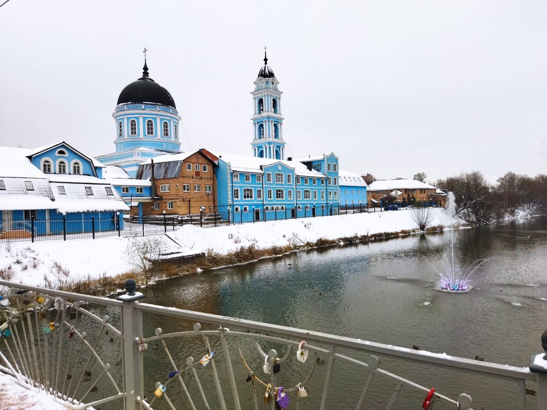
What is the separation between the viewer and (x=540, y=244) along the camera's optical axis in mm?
29375

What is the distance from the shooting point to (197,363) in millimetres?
3008

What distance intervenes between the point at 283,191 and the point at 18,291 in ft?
134

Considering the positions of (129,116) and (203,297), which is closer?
(203,297)

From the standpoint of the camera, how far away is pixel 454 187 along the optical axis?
6469cm

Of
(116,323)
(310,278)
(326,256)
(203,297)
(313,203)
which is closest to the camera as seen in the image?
(116,323)

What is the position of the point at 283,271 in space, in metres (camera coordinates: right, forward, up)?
(0.62, 21.30, -3.99)

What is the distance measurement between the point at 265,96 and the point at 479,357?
54354 millimetres

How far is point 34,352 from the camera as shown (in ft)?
15.7

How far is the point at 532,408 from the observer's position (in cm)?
692

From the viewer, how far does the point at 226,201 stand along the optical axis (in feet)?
127

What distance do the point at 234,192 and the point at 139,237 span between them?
17.7 m

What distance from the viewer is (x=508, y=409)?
702 centimetres

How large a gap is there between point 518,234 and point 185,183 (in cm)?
3536

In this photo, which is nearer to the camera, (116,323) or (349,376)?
(349,376)

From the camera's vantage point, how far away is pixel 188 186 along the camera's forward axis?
117ft

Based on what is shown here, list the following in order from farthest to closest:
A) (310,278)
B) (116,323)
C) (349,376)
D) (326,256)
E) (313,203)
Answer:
1. (313,203)
2. (326,256)
3. (310,278)
4. (116,323)
5. (349,376)

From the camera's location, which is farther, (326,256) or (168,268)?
(326,256)

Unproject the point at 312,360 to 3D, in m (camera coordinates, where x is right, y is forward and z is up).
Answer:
(1.04, 9.45, -4.14)

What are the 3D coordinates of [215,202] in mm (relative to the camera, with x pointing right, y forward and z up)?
(-6382, 38844, 325)

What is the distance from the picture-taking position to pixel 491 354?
9281 millimetres

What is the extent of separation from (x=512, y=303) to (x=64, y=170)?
29645 millimetres

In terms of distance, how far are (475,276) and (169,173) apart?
2791cm
